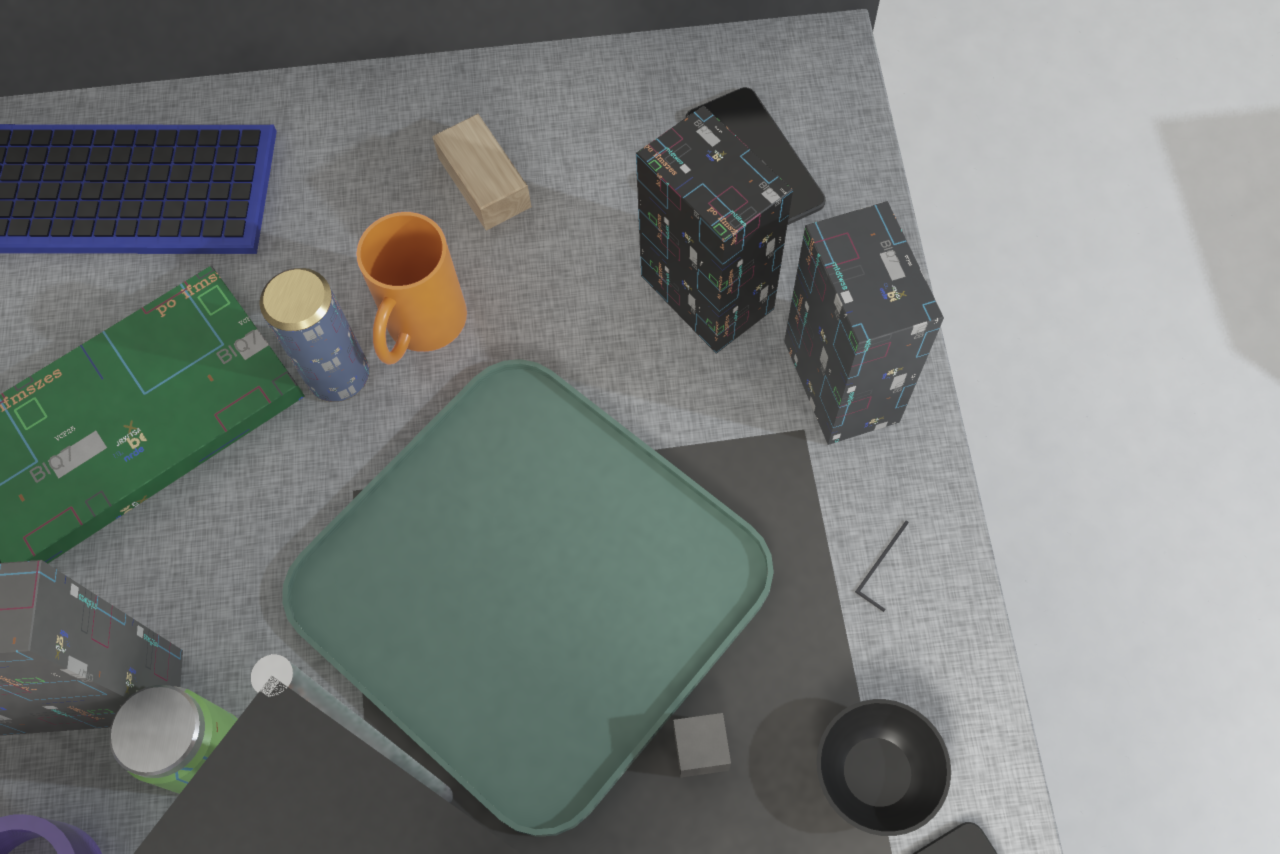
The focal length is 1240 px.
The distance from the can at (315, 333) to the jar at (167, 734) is 30 centimeters.
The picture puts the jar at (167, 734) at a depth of 82 centimeters.
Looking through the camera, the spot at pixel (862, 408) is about 95 centimeters away.
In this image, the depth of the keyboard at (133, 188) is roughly 109 centimeters.
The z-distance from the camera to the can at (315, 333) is 92 centimeters.
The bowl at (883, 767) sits 90 centimeters from the camera.
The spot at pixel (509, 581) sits 96 centimeters from the camera.
